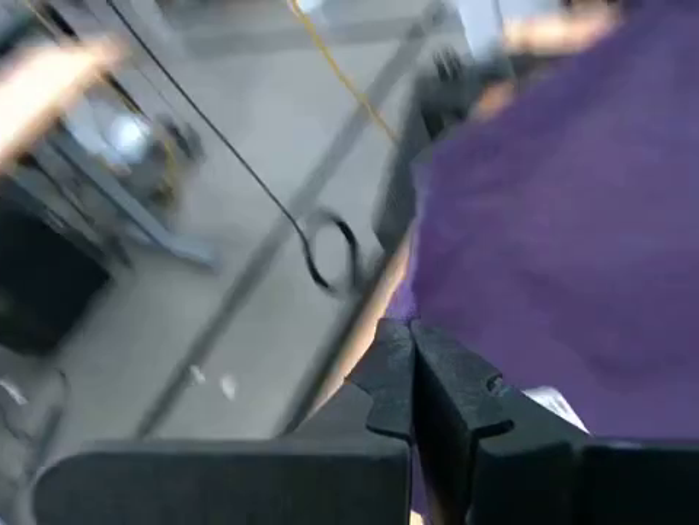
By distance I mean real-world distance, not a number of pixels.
distance from the spot at column 219, row 48 to the spot at column 286, row 166: 6.3 feet
farther target (the spot at column 207, row 210, the spot at column 345, row 67): the spot at column 345, row 67
the spot at column 219, row 48 distance from viewpoint: 12.2 feet
the spot at column 286, row 166 depth: 7.8 feet
the spot at column 367, row 64 camera distance: 8.9 feet
Euclidean the spot at column 367, row 64–the spot at column 58, row 241: 6.0 feet
